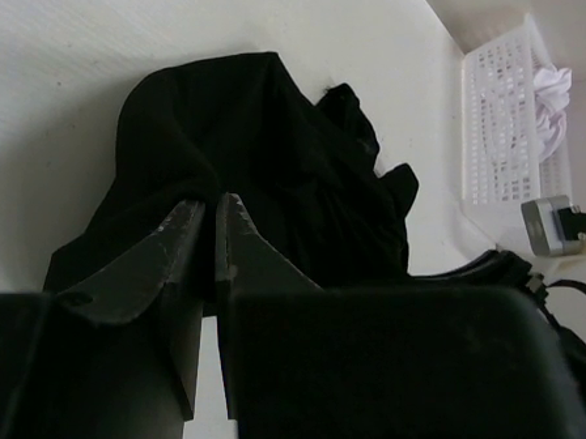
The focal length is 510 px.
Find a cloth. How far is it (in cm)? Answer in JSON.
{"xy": [552, 82], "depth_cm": 83.3}
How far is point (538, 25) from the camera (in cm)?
77.8
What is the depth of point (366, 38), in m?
0.564
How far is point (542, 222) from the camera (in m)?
0.352
